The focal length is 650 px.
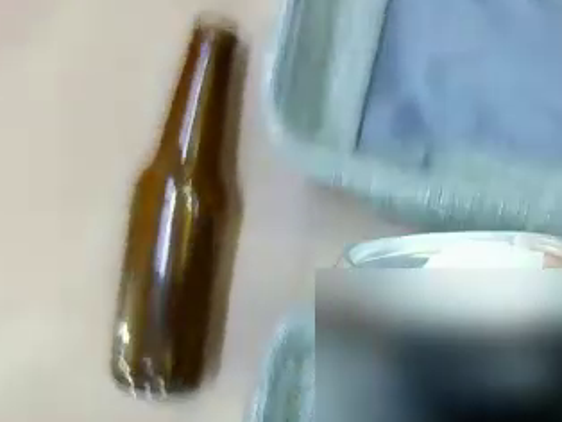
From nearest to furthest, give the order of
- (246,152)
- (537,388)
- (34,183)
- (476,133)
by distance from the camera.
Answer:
(537,388)
(476,133)
(246,152)
(34,183)

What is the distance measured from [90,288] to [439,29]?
25.4 centimetres

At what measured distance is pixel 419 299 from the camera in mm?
98

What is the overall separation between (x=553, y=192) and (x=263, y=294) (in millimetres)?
165

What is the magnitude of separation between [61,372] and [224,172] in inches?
6.95

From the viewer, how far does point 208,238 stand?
0.33m

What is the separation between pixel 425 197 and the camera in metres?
0.23

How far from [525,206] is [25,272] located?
31.6cm

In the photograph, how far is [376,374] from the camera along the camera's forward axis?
97 mm

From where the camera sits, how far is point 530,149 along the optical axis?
0.31 metres

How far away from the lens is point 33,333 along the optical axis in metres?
0.40

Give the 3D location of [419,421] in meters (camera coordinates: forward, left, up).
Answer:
(0.093, -0.021, -0.032)

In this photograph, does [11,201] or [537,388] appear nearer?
[537,388]

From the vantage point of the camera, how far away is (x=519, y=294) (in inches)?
3.69

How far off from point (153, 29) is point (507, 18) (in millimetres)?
203

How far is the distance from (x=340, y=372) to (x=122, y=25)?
0.34 m

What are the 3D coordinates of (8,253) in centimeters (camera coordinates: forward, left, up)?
(40.9, 18.3, -2.4)

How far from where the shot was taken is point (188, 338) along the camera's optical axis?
0.33m

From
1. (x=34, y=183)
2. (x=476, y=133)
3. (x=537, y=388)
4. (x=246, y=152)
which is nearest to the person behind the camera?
(x=537, y=388)

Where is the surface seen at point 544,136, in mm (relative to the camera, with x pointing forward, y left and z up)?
(305, -131, 39)

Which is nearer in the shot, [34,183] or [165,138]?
[165,138]

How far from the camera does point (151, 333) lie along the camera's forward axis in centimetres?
32.4

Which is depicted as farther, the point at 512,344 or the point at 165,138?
the point at 165,138
